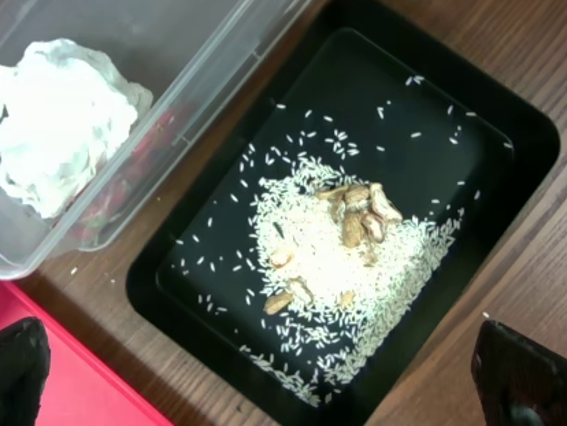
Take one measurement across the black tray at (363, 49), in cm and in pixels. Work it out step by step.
True size: about 27.2 cm
Opposite edges: (222, 377), (461, 59)
Apparent size = sqrt((461 - 222)^2 + (377 - 59)^2) = 398 px
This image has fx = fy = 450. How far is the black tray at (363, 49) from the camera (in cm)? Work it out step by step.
Depth = focal length * true size / apparent size = 450 * 27.2 / 398 = 30.8 cm
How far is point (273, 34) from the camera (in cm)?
33.8
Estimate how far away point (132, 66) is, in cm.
34.6
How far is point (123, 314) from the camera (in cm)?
34.0
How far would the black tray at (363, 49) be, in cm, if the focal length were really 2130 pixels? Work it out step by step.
Depth = focal length * true size / apparent size = 2130 * 27.2 / 398 = 145.6 cm
